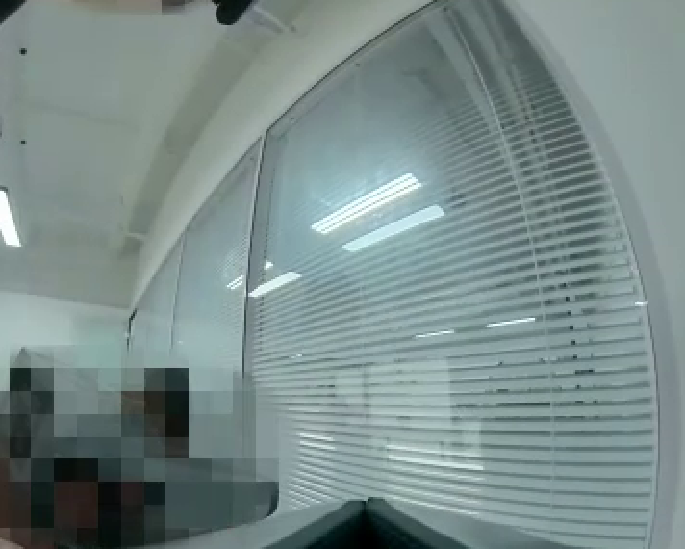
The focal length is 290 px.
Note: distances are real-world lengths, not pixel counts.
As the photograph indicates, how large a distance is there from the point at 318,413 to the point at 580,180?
30.71 inches

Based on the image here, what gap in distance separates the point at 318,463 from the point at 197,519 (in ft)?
2.154

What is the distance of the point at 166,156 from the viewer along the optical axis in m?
2.984

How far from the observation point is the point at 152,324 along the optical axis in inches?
101.70

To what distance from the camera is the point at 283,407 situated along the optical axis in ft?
2.671

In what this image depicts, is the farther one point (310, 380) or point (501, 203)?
point (310, 380)

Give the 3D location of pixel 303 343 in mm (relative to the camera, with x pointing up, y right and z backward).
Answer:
(-196, -116, -824)

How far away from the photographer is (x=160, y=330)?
89.29 inches

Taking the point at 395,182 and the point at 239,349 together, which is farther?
the point at 239,349

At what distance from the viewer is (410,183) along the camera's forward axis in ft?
2.320

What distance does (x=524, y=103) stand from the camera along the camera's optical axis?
55.8 centimetres

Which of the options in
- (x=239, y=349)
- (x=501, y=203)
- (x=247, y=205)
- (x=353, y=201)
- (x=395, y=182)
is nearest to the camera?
(x=501, y=203)

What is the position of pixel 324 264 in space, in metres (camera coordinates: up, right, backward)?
(0.028, -0.052, -0.850)

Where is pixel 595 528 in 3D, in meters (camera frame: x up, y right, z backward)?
(-0.357, 0.388, -0.234)

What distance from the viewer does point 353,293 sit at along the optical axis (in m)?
0.737

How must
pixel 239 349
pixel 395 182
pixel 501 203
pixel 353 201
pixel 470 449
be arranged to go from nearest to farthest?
pixel 470 449, pixel 501 203, pixel 395 182, pixel 353 201, pixel 239 349

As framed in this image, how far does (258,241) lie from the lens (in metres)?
1.188

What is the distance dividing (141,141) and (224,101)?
1.009 meters

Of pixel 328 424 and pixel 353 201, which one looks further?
pixel 353 201

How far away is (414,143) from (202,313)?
1.300 m

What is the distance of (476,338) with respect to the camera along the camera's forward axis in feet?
1.602

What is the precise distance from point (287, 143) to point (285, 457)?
1230 mm

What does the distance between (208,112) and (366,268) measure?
2.727 meters
